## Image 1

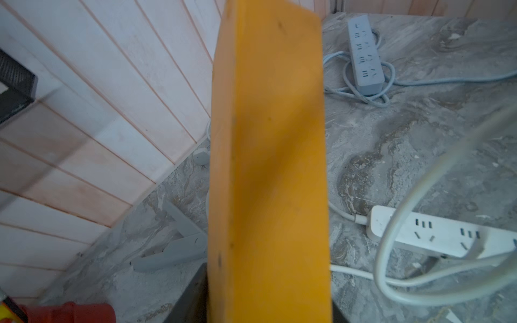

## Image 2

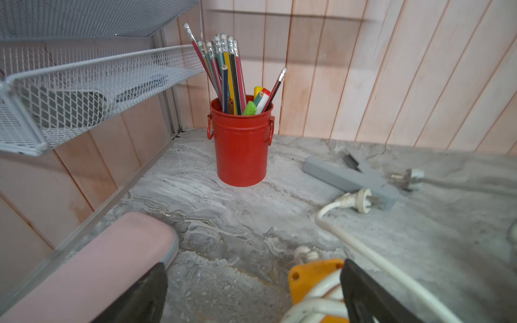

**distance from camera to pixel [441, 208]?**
Looking through the camera, pixel [441, 208] is about 10.6 in away.

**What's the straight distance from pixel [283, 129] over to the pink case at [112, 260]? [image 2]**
Pixel [283, 129] and the pink case at [112, 260] are 15.1 in apart.

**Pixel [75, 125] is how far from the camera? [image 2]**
Relative to the camera, pixel [75, 125] sits at a depth of 5.8 in.

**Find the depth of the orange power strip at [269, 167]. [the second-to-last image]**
The estimated depth of the orange power strip at [269, 167] from the camera is 2.2 in.

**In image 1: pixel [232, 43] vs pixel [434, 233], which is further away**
Depth comparison of pixel [232, 43] and pixel [434, 233]: the farther is pixel [434, 233].

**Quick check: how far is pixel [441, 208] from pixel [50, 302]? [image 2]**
The segment joining pixel [441, 208] and pixel [50, 302] has a length of 17.8 in.

